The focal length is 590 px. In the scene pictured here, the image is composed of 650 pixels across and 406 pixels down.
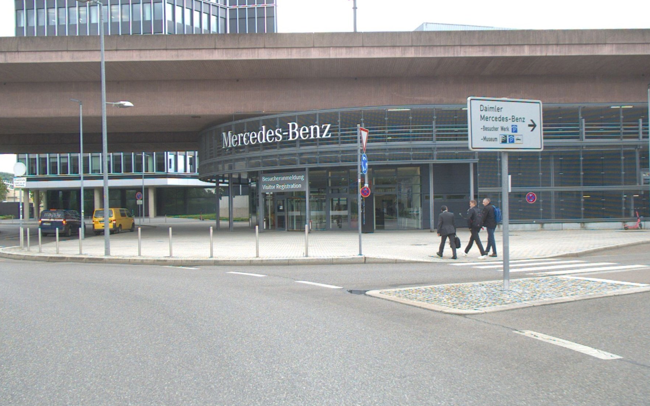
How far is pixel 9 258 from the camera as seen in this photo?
2262 centimetres

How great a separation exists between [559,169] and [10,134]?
133ft

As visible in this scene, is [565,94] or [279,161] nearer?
[279,161]

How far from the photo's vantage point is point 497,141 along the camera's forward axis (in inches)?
418

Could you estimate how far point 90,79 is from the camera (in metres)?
39.8

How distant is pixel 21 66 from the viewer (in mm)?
36942

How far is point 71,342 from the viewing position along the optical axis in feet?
23.0

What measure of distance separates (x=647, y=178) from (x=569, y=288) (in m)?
28.9

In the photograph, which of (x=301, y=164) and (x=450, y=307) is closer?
(x=450, y=307)

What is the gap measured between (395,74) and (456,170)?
7427mm

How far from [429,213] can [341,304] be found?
29.6 meters

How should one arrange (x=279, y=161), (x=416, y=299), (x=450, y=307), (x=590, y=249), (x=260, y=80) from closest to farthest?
(x=450, y=307)
(x=416, y=299)
(x=590, y=249)
(x=279, y=161)
(x=260, y=80)

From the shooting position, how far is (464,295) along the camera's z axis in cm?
1040

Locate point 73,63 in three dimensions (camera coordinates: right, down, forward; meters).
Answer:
(-15.48, -8.19, 36.51)

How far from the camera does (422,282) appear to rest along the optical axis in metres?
12.6

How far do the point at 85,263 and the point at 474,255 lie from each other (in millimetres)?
12676

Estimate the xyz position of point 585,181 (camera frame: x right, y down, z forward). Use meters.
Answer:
(15.45, -1.22, 35.00)

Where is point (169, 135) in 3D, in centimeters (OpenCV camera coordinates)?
(-1457, -602, 5546)

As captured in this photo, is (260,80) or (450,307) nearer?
(450,307)

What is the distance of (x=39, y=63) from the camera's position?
36.4 m

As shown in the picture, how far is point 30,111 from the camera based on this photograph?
40.4 meters

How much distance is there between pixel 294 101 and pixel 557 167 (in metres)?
18.0

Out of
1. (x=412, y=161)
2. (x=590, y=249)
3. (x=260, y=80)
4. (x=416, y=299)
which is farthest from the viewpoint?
(x=260, y=80)
